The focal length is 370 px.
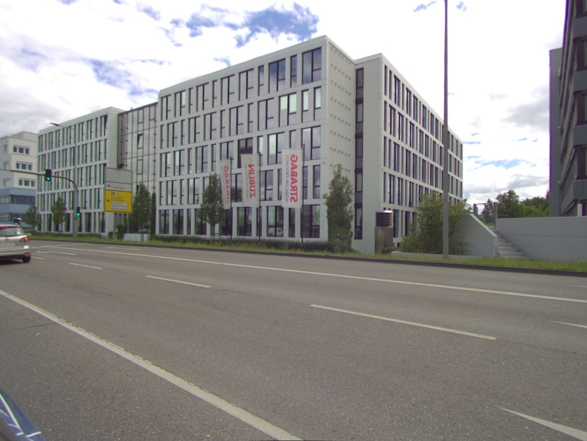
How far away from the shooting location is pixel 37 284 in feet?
30.1

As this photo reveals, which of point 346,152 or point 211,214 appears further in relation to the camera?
point 346,152

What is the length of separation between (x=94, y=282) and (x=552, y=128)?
177 ft

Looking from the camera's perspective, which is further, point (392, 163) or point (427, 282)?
point (392, 163)

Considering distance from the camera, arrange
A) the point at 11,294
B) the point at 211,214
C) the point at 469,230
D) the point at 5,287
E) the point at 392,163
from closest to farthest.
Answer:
the point at 11,294 < the point at 5,287 < the point at 469,230 < the point at 211,214 < the point at 392,163

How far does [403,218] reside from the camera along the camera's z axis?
4140cm

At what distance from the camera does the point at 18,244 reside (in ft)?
47.2

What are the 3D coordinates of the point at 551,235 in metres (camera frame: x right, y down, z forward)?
(10.99, 0.63, 15.55)

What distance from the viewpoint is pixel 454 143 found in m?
65.1

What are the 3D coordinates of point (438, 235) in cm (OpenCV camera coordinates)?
(723, 73, 1828)

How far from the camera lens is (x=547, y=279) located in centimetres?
863

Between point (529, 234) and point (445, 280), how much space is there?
10468 mm

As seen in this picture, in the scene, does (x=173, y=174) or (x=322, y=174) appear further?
(x=173, y=174)

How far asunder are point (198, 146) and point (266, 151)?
10.2m

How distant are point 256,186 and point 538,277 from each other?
2161 cm

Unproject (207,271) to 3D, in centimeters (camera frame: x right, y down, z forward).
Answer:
(-263, 152, 1125)

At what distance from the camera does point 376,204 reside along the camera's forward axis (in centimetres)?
3613

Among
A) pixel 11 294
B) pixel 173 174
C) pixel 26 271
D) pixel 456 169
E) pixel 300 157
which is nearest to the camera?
pixel 11 294

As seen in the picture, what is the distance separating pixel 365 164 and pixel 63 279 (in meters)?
30.9

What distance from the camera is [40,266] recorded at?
13741 millimetres

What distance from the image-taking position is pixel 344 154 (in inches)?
1411

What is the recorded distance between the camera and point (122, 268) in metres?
12.5

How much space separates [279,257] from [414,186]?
110 ft
